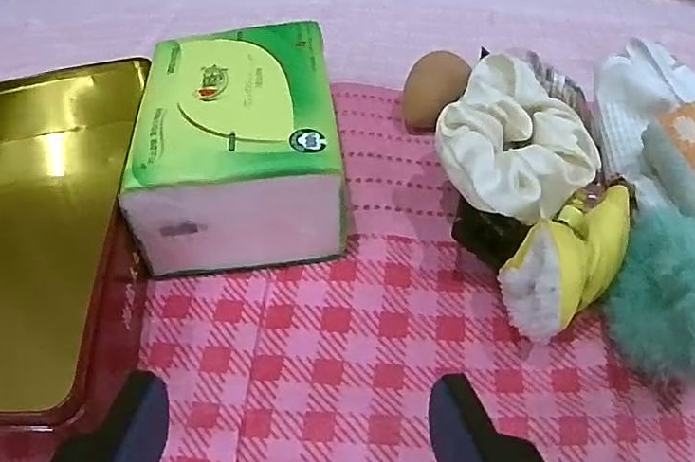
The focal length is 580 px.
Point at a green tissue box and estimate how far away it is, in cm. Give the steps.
Position in the image: (235, 160)
Edge pixels: (127, 162), (337, 137)
Apparent size = √((337 − 127)² + (162 − 137)²) = 211 px
True size ≈ 9.2 cm
Depth = focal length × true size ÷ apparent size = 580 × 9.2 ÷ 211 = 25.3 cm
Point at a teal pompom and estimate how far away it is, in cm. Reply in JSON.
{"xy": [677, 310], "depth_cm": 18.6}
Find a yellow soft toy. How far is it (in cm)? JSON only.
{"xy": [567, 258], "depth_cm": 20.8}
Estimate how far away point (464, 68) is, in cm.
33.0
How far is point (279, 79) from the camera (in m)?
0.278
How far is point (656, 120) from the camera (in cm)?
24.9
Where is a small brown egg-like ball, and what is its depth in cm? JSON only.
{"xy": [440, 75], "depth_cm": 32.8}
